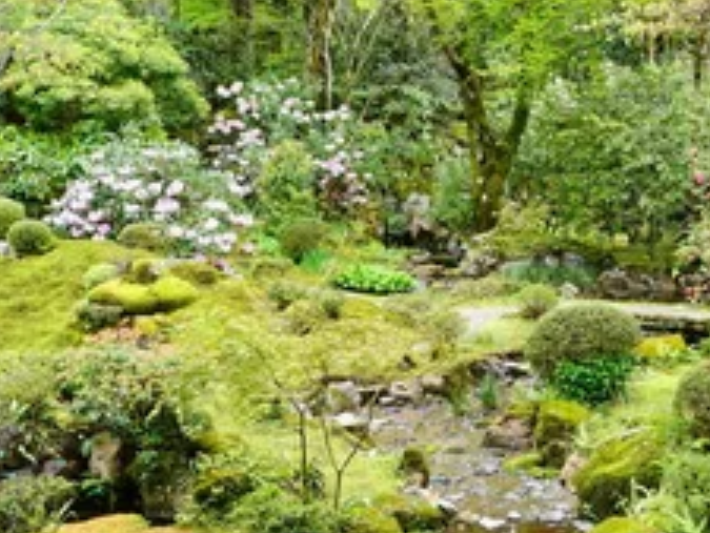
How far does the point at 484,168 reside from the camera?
1855 cm

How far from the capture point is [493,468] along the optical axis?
34.8 feet

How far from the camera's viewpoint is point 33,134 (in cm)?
1859

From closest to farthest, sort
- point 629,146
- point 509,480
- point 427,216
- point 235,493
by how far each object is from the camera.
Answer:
1. point 235,493
2. point 509,480
3. point 629,146
4. point 427,216

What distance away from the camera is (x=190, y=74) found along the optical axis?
68.2 feet

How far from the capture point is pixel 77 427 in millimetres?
9454

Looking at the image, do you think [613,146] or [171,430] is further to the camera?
[613,146]

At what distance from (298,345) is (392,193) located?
11.2m

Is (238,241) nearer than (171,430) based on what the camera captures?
No

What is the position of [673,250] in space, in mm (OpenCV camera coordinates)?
(4872, -271, 15892)

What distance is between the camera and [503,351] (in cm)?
1296

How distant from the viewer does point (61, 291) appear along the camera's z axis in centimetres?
1402

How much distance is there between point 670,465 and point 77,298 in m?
8.38

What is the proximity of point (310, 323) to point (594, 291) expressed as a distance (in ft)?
19.1

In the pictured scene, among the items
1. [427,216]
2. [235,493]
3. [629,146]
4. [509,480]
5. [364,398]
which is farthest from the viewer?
[427,216]

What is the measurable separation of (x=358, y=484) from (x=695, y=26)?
529 centimetres

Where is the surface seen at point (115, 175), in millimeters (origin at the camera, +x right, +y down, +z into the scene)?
(-3214, -1215, 16148)

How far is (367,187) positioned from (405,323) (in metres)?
5.69

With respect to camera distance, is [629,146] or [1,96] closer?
[629,146]

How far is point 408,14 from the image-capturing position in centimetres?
1983

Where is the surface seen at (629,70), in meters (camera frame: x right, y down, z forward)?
(4.33, -3.10, 16.67)

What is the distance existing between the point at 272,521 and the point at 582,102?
10547 mm

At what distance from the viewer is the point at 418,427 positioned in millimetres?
11923
